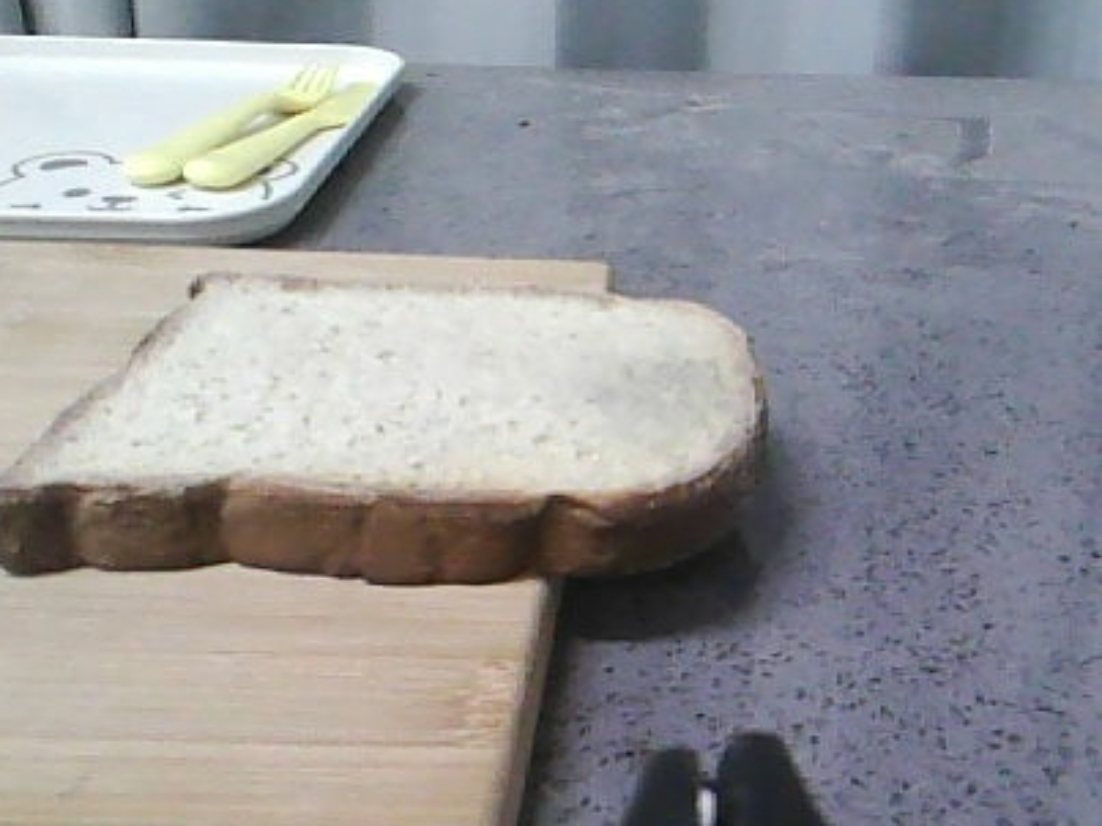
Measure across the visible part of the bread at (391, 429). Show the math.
Actual span ≈ 14.0 cm
Endpoints: (54, 422), (760, 438)
Apparent span = sqrt((760 - 54)^2 + (438 - 422)^2) = 706 px
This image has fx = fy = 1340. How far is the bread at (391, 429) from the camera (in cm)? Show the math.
Depth = focal length * actual span / apparent span = 1340 * 14.0 / 706 = 26.6 cm
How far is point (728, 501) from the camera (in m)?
0.263
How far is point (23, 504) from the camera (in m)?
0.243
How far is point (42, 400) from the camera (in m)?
0.317
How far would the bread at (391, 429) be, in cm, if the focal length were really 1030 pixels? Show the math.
Depth = focal length * actual span / apparent span = 1030 * 14.0 / 706 = 20.4 cm
